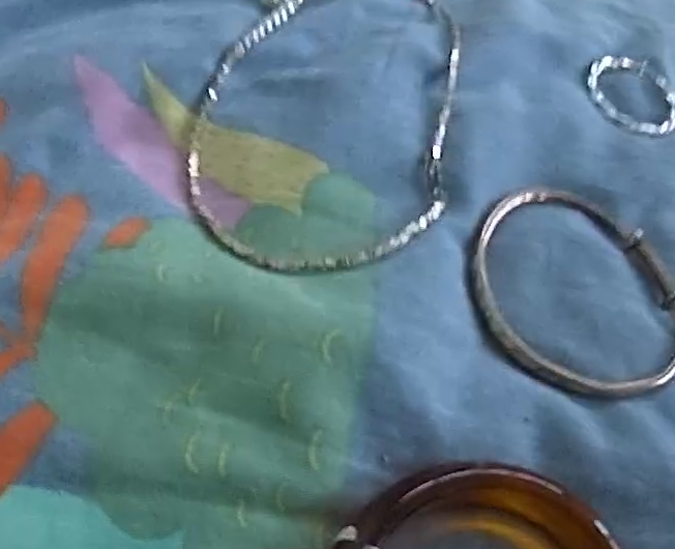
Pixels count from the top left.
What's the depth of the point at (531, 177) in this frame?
The point at (531, 177) lies at roughly 19.2 cm from the camera.
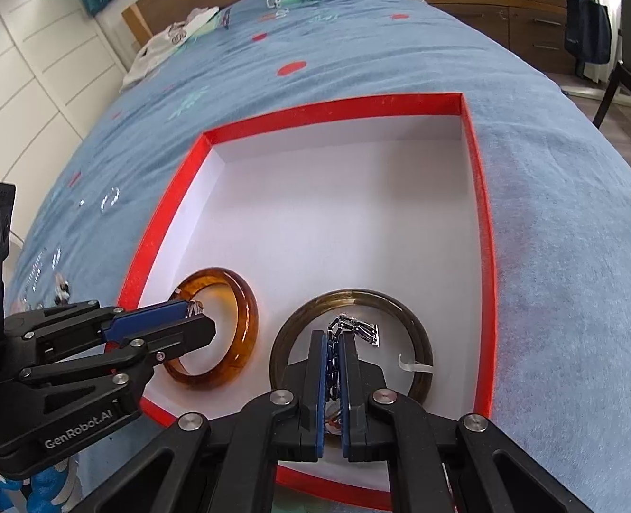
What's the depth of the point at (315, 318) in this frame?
The point at (315, 318) lies at roughly 14.3 cm from the camera.
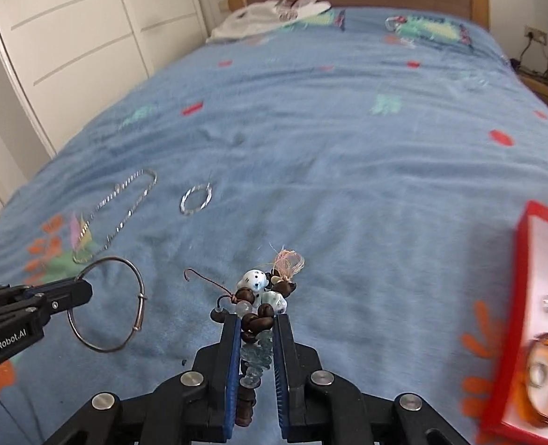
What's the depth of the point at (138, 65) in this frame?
The point at (138, 65) lies at roughly 126.4 cm from the camera.
